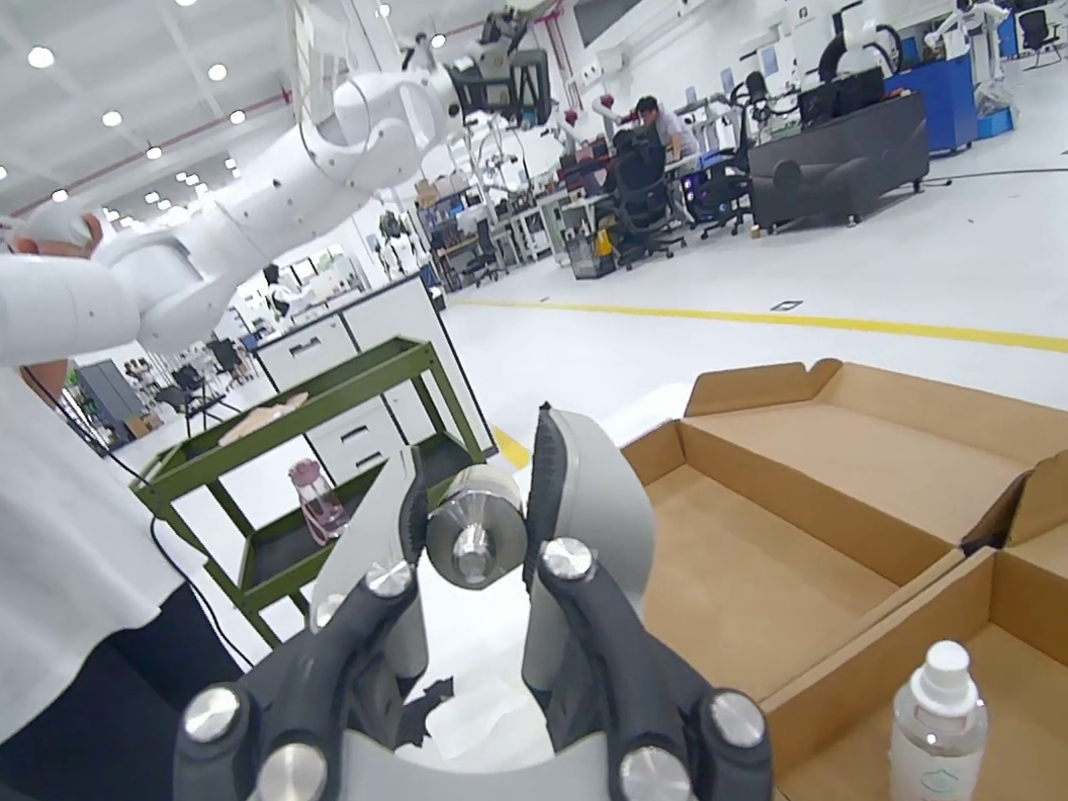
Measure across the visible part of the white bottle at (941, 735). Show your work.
True size ≈ 3.8 cm
Endpoints: (892, 732), (985, 739)
Size in pixels = √((985 − 892)² + (739 − 732)²) = 93 px
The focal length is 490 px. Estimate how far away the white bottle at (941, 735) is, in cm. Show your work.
Depth = focal length × true size / size in pixels = 490 × 3.8 / 93 = 20.0 cm
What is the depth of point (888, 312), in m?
1.869
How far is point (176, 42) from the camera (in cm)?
496.0
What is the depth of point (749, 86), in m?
3.367
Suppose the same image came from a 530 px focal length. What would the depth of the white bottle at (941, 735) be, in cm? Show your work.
Depth = focal length × true size / size in pixels = 530 × 3.8 / 93 = 21.7 cm
